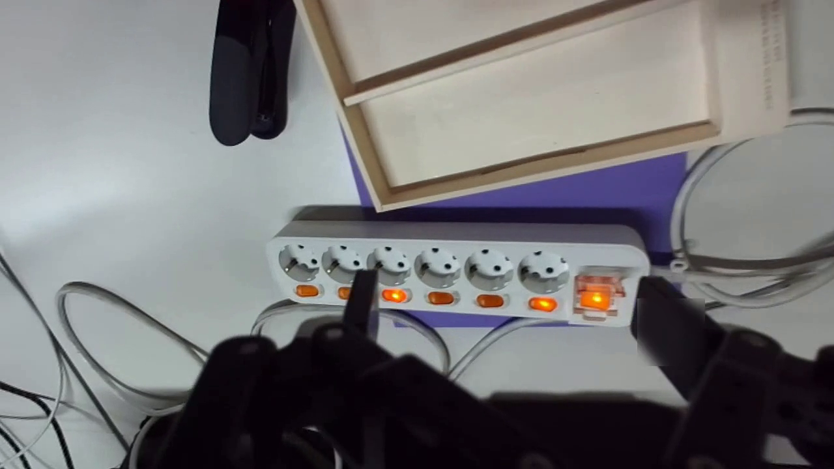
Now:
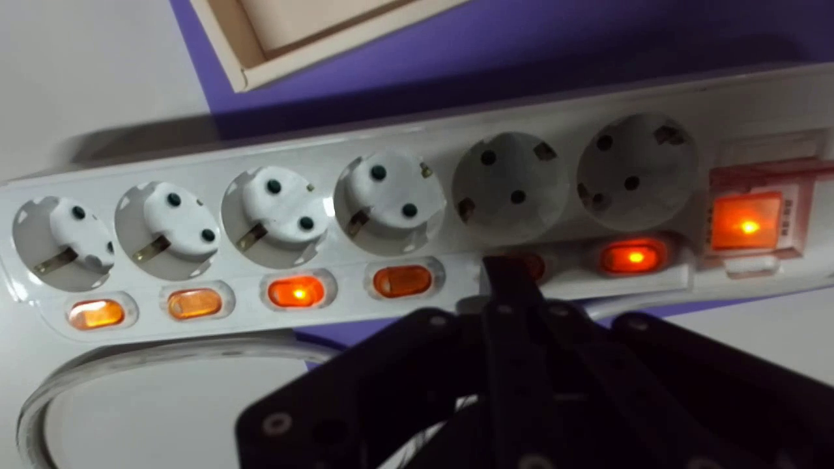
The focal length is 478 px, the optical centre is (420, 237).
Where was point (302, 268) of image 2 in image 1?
[398, 286]
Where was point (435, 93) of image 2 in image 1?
[466, 212]
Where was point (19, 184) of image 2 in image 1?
[282, 238]
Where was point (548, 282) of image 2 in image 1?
[505, 307]
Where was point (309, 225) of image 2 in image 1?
[402, 265]
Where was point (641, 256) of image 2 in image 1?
[547, 304]
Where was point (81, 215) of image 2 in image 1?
[301, 247]
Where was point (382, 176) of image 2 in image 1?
[436, 250]
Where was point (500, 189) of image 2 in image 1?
[489, 263]
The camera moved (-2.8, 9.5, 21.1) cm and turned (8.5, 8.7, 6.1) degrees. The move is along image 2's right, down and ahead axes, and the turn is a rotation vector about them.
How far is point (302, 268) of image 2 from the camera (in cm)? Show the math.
Match in image 1: (398, 286)
Lens distortion: small
Corrected for the turn = (398, 286) rotated by (-8.5, -8.7, -6.1) degrees = (332, 367)
Disparity in y = 367 − 268 = 99 px
Pixels from centre = 367 − 237 = 130 px
Depth = (focal length × move down − pixels from centre × move ahead) / disparity = (478 × 9.5 − 130 × 21.1) / 99 = (4541 − 2743) / 99 = 1798 / 99 = 18.2 cm
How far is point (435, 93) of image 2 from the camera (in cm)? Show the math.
Match in image 1: (466, 212)
Lens distortion: small
Corrected for the turn = (466, 212) rotated by (-8.5, -8.7, -6.1) degrees = (394, 282)
Disparity in y = 282 − 93 = 189 px
Pixels from centre = 282 − 237 = 45 px
Depth = (focal length × move down − pixels from centre × move ahead) / disparity = (478 × 9.5 − 45 × 21.1) / 189 = (4541 − 949.5) / 189 = 3591.5 / 189 = 19.0 cm
